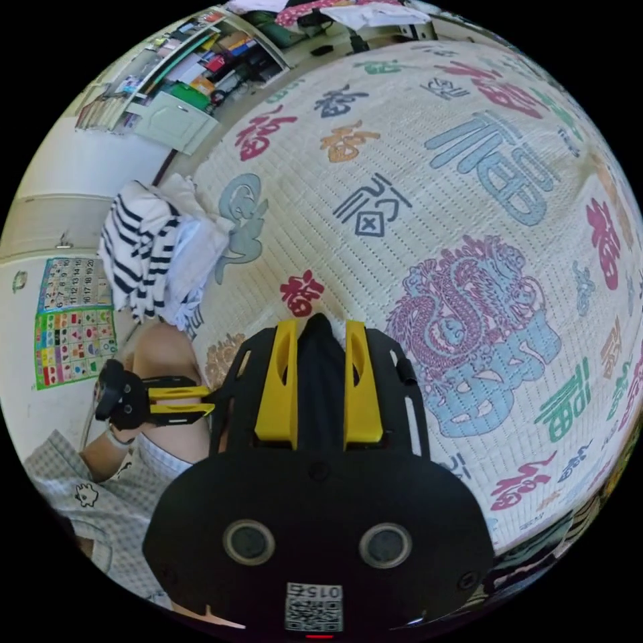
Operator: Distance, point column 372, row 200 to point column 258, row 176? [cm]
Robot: Around 17.1 cm.
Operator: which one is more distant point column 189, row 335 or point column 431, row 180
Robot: Point column 189, row 335.
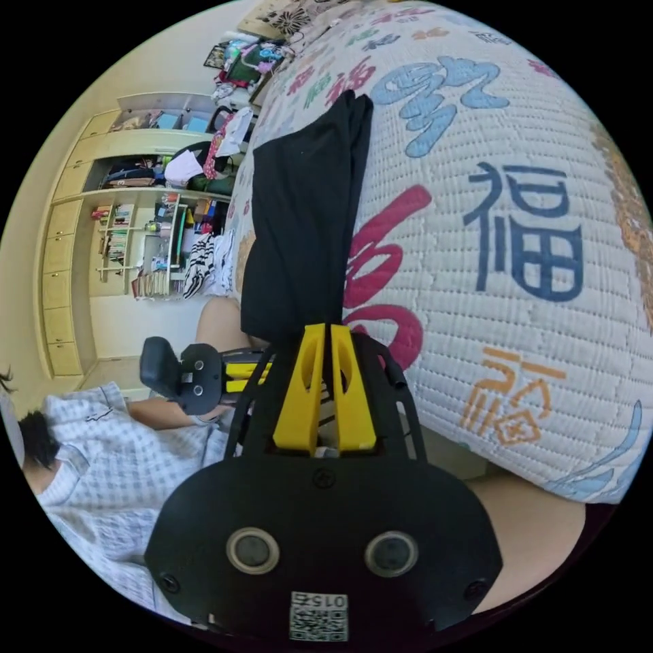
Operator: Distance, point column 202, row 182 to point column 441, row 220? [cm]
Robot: Around 259.8 cm.
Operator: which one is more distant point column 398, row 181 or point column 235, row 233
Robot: Point column 235, row 233.
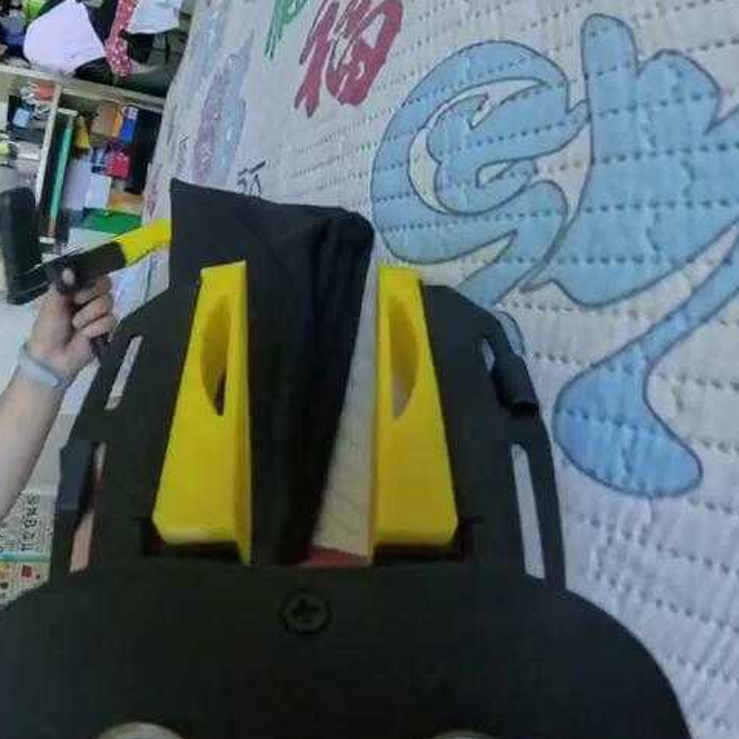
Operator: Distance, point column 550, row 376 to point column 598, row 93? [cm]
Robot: Around 8.2 cm.
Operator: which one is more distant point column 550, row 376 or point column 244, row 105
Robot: Point column 244, row 105.
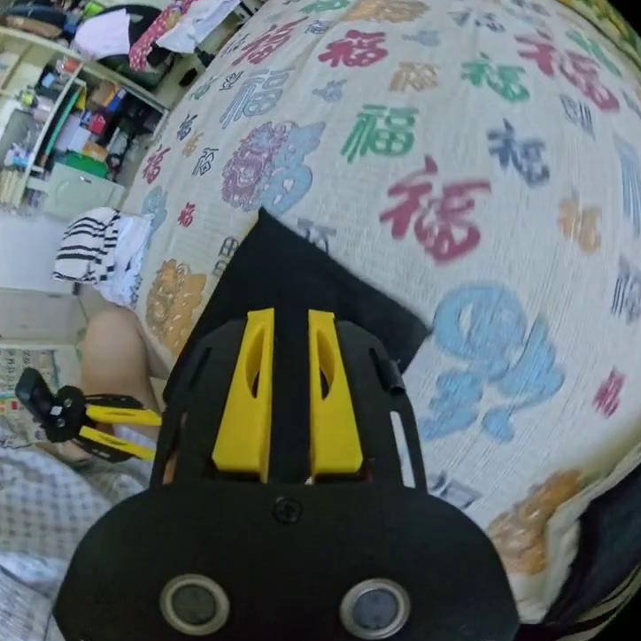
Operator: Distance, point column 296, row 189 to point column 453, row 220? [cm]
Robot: Around 20.5 cm.
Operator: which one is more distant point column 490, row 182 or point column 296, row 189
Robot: Point column 296, row 189.
